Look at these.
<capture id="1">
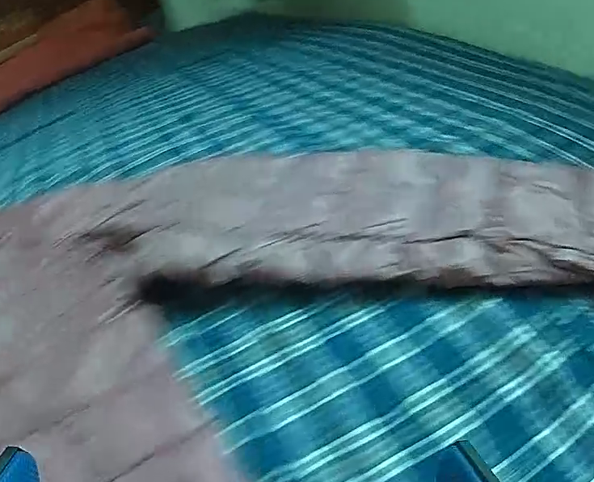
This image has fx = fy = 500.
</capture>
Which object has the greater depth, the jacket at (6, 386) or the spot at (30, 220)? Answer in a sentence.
It would be the spot at (30, 220).
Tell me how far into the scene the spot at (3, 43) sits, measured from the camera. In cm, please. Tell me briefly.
Estimated at 123.3 cm.
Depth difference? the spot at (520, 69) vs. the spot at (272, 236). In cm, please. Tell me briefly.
About 23.7 cm further away.
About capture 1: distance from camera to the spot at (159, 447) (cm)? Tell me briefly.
21.6 cm or so.
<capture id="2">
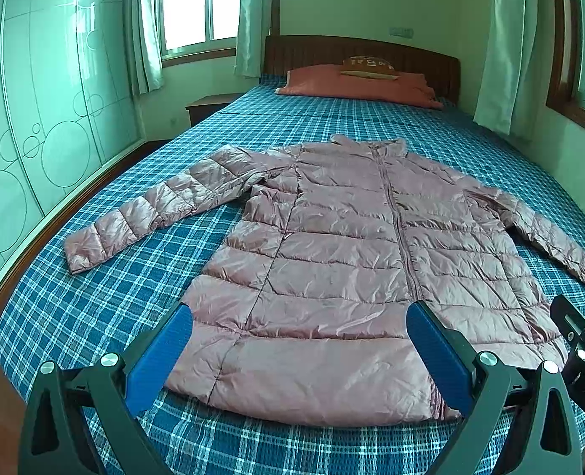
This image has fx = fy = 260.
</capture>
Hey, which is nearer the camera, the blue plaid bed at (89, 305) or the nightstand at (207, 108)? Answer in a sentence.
The blue plaid bed is closer to the camera.
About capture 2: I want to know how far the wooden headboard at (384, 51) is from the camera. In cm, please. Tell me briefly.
146.7 cm, roughly.
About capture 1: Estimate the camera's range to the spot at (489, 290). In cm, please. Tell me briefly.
Roughly 27.8 cm from the viewpoint.
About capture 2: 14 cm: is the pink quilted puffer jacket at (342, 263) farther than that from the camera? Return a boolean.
True
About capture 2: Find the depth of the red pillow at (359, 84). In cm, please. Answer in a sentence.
It's roughly 129.7 cm from the lens.
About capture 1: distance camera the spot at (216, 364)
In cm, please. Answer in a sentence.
I'd estimate 27.0 cm.
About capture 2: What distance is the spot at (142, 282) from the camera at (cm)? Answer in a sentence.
It's about 31.0 cm away.
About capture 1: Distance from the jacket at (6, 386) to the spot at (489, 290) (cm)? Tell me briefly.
Best guess: 30.4 cm.
